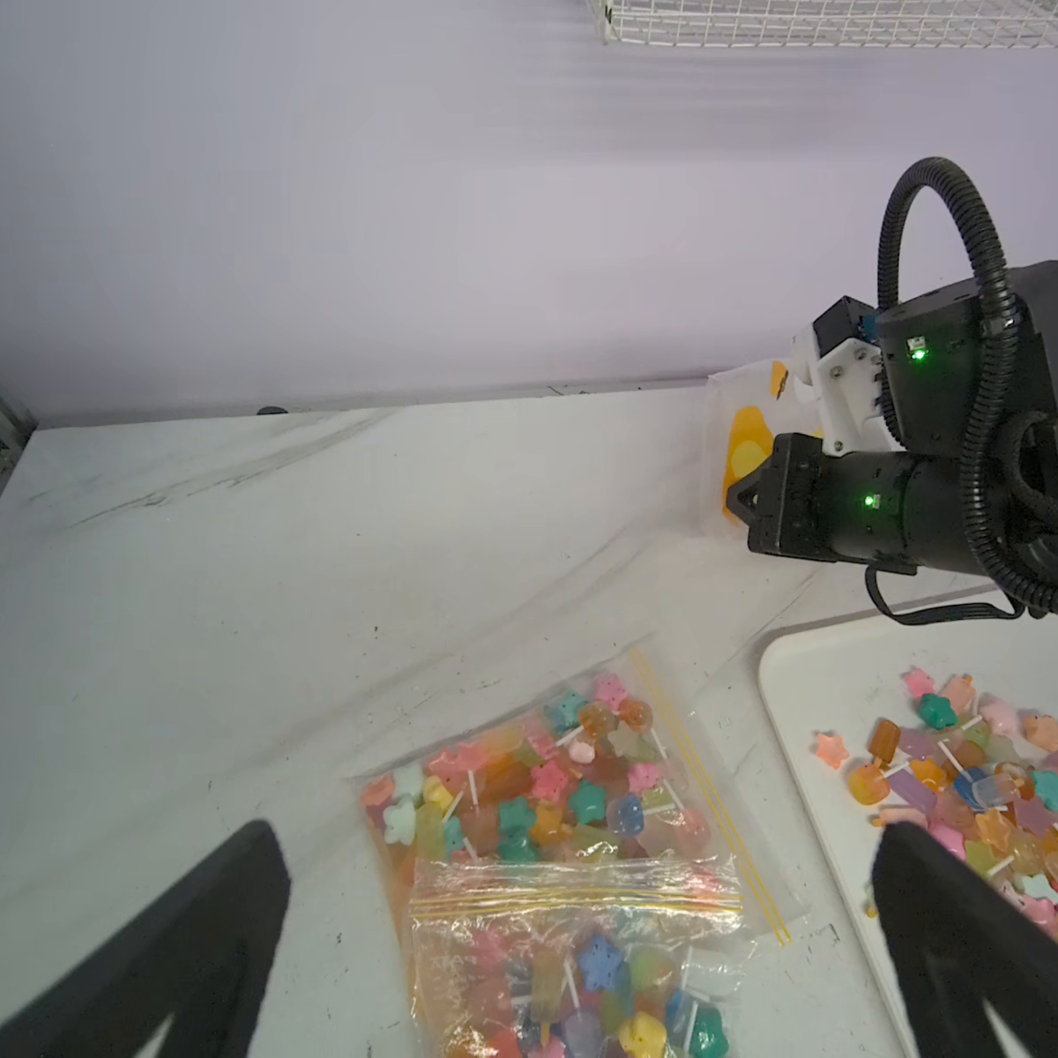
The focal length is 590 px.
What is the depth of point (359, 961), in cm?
31.2
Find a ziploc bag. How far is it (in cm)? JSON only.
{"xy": [580, 960], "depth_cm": 30.7}
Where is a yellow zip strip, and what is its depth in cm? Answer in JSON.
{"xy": [644, 670], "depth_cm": 42.0}
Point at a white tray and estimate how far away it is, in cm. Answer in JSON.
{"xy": [833, 670], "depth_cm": 43.0}
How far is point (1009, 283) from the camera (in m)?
0.209
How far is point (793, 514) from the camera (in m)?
0.335
